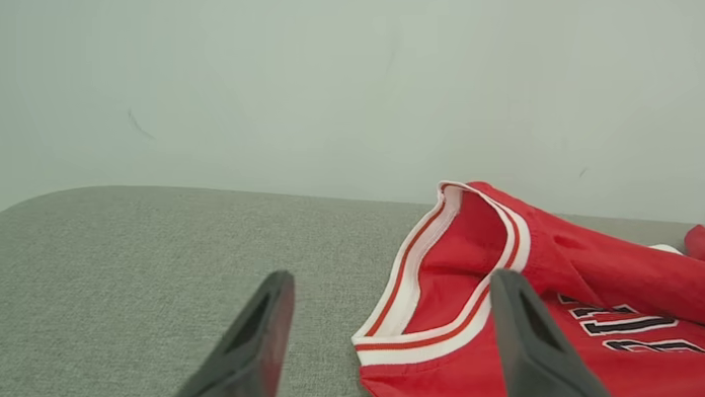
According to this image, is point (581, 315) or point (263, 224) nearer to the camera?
point (581, 315)

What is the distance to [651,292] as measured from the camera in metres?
0.270

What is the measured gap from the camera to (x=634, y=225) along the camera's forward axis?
47.5cm

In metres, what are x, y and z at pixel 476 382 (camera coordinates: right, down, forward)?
(0.060, 0.090, 0.231)

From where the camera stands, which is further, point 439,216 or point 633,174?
point 633,174

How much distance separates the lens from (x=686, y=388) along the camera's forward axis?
0.701ft

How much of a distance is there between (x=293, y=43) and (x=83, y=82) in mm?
250

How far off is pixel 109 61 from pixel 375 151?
1.054 ft

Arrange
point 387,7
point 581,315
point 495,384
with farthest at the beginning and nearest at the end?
point 387,7 > point 581,315 > point 495,384

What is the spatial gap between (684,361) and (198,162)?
1.790 ft

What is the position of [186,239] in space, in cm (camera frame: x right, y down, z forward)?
(-12.2, 3.1, 36.7)

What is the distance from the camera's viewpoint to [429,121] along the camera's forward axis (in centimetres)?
59.8

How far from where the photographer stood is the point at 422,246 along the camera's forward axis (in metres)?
0.327

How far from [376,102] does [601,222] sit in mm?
284

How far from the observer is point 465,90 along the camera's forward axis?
586 millimetres

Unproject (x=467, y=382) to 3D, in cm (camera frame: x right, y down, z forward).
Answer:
(5.5, 9.0, 23.1)

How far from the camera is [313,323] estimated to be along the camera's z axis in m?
0.277

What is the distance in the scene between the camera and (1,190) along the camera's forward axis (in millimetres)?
643

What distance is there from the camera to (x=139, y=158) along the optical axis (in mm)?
625

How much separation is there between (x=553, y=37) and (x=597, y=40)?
51mm

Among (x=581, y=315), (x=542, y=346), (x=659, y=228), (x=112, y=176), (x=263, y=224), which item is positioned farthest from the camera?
(x=112, y=176)

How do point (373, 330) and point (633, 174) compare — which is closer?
point (373, 330)

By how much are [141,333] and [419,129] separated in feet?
1.368
